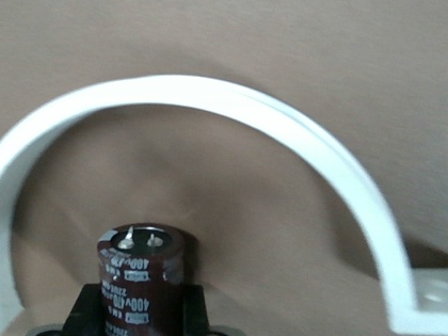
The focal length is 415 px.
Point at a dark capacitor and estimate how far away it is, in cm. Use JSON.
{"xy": [140, 294], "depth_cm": 13.4}
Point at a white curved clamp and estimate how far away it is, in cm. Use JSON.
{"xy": [186, 103], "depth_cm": 12.1}
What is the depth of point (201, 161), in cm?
14.7
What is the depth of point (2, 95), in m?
0.16
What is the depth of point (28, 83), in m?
0.16
